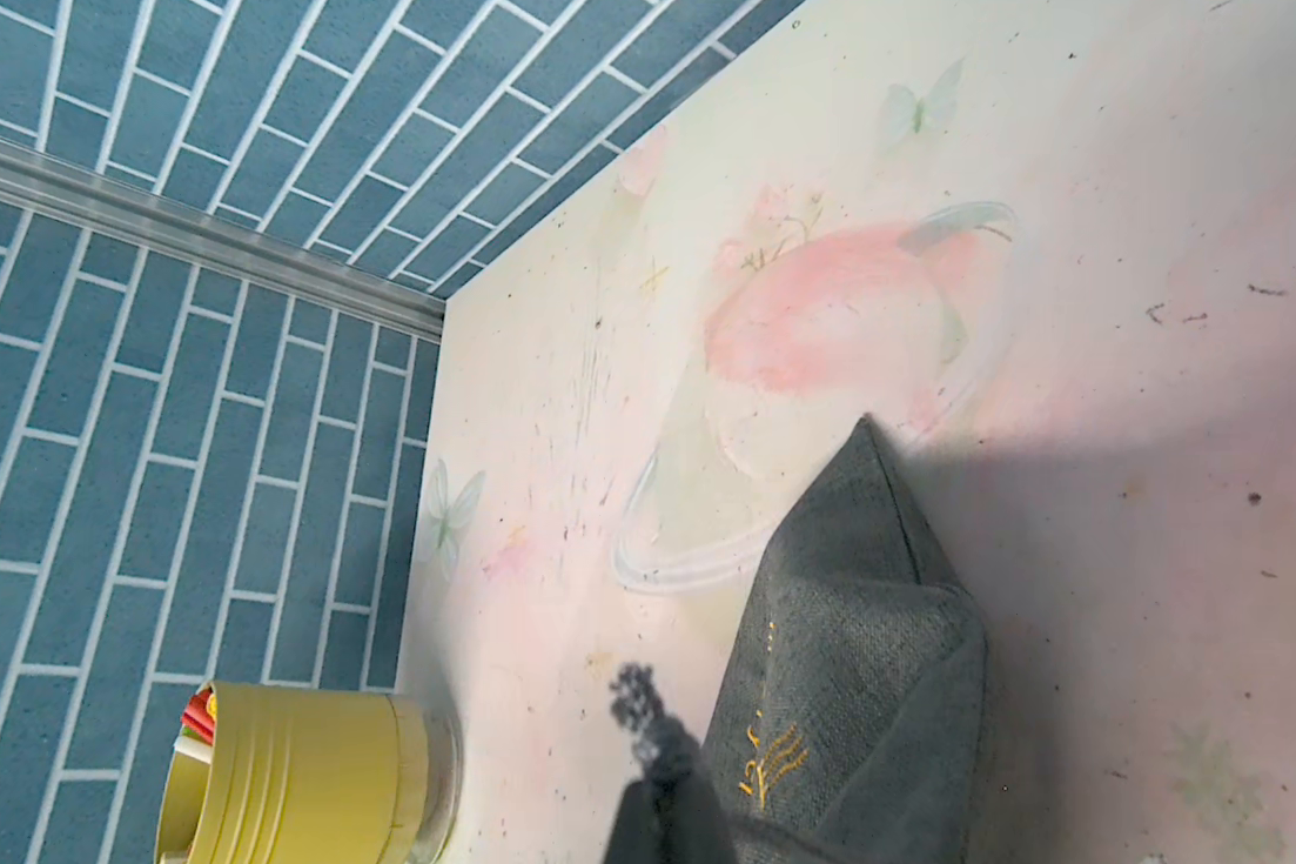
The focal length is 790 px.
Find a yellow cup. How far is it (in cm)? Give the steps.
Location: (315, 805)
Opposite edges: (165, 792), (447, 815)
Apparent size = √((447 − 165)² + (815 − 792)²) = 283 px
Actual size ≈ 17.8 cm
Depth = focal length × actual size / apparent size = 790 × 17.8 / 283 = 49.7 cm
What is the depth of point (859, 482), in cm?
33.6
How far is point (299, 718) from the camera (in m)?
0.486
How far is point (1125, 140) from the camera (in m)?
0.293
